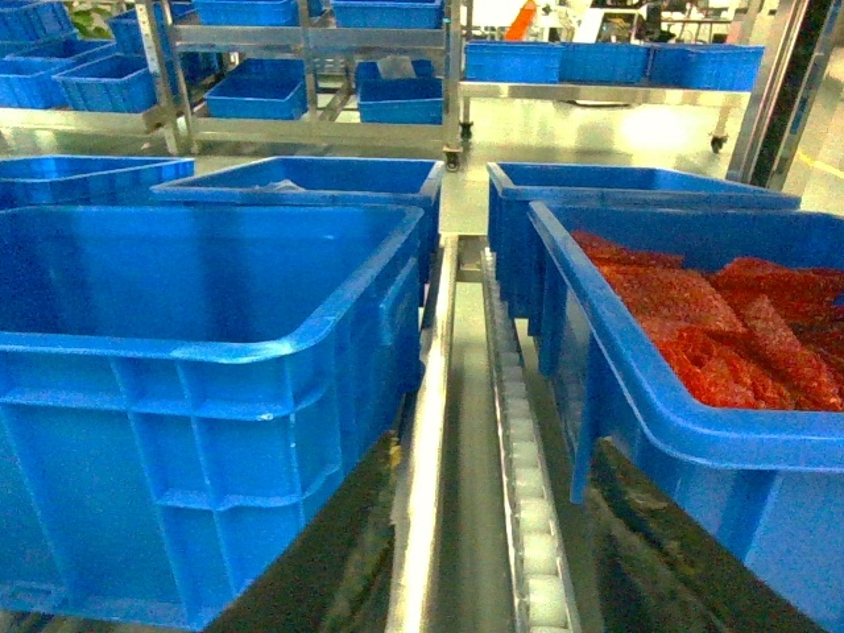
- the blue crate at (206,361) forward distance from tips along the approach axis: 3 inches.
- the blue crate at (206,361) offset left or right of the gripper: 4 inches to the left.
